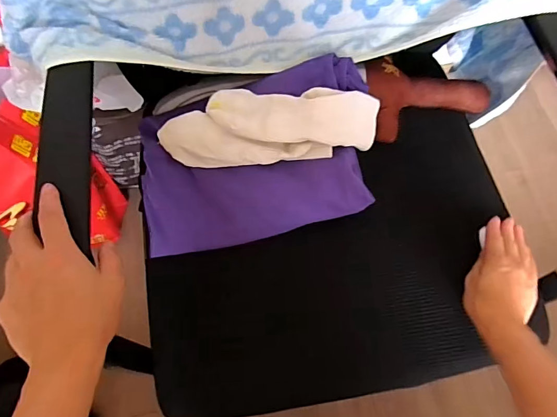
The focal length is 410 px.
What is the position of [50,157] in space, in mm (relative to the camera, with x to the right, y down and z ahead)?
(-213, -47, 379)

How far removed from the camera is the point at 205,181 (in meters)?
0.512

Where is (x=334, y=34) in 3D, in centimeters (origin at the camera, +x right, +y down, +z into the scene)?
(7.1, -22.1, 51.5)

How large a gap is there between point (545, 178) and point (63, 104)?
1.071 meters

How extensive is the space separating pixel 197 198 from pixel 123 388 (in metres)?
0.580

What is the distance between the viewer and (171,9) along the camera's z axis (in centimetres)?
45.0

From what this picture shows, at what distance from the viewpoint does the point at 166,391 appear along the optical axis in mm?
468

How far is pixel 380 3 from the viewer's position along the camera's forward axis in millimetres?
493

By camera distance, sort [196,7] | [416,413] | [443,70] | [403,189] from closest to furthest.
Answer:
[196,7] → [403,189] → [443,70] → [416,413]

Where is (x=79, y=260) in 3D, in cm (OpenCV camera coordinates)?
(-15.3, 4.0, 31.2)

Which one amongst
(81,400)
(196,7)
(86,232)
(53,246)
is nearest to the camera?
(81,400)

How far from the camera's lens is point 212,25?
0.477 m

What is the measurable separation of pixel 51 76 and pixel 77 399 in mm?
317

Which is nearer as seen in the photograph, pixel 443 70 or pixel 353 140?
pixel 353 140

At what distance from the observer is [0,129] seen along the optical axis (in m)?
0.700

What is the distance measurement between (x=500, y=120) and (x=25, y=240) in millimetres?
1160

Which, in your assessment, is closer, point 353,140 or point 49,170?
point 49,170

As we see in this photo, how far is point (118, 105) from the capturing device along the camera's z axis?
2.467 feet

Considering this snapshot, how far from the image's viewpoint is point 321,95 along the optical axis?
504 millimetres

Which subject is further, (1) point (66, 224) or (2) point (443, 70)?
(2) point (443, 70)

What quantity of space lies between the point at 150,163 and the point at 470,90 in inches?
17.93

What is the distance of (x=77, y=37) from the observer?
41.4cm

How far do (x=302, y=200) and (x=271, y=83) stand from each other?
0.521ft
